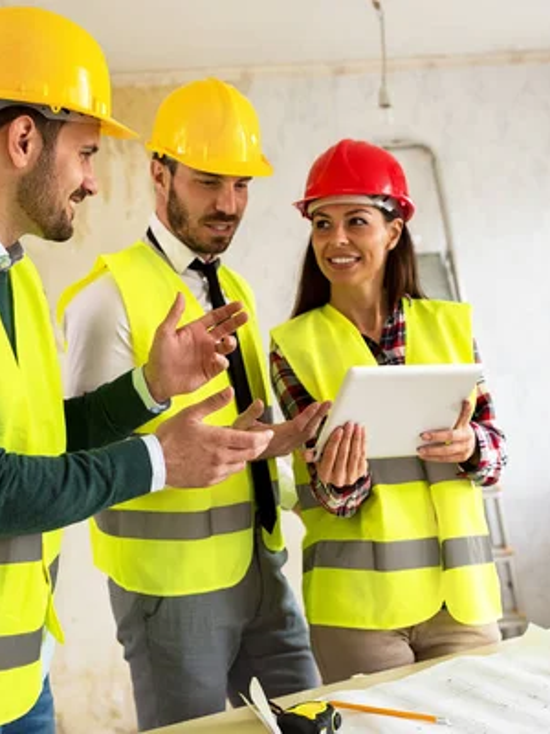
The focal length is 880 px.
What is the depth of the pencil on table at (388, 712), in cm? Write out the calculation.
Edges: (330, 703), (446, 720)
True span: about 17.4 cm
Span in the image = sqrt((446 - 330)^2 + (720 - 703)^2) = 117 px
Distance = focal length * true span / span in the image = 880 * 17.4 / 117 = 130.9 cm
